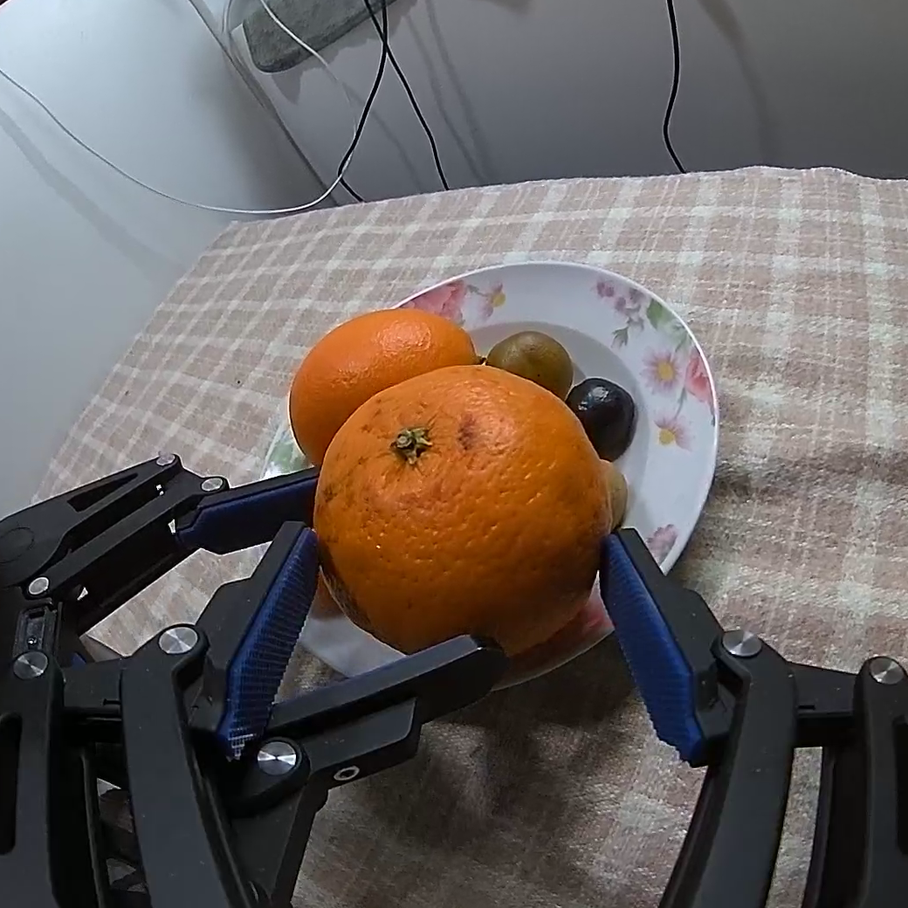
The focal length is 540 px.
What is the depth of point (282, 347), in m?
0.340
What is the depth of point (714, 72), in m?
0.334
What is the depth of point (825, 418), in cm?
16.2
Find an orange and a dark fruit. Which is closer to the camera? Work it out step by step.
Orange: at (458, 509), depth: about 10.2 cm
Dark fruit: at (602, 405), depth: about 17.9 cm
Compare the depths: 10.2 < 17.9
Closer: orange
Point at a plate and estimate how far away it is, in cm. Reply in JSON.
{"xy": [685, 441], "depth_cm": 15.3}
